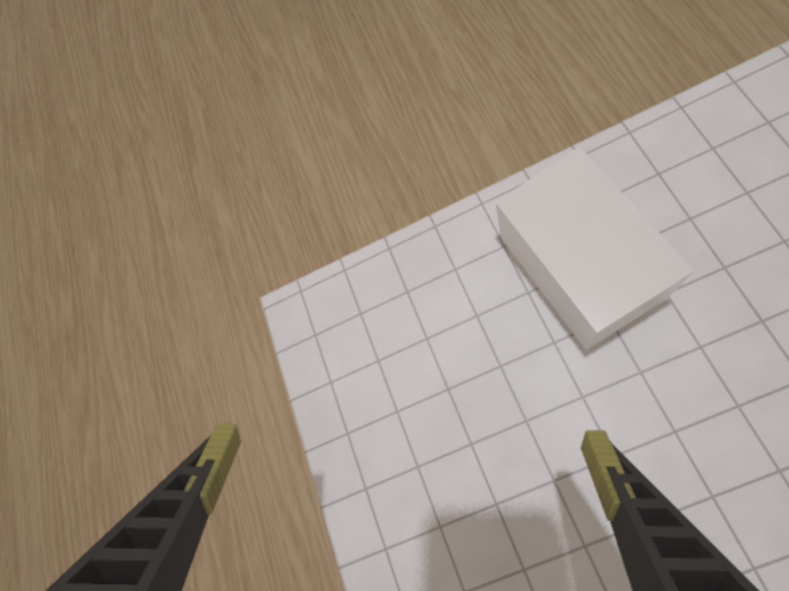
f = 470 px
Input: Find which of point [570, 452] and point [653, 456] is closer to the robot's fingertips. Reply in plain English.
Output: Point [570, 452] is the nearer one.
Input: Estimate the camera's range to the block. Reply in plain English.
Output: I'd estimate 0.216 metres.
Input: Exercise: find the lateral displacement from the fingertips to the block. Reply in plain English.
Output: Around 0.081 metres right.
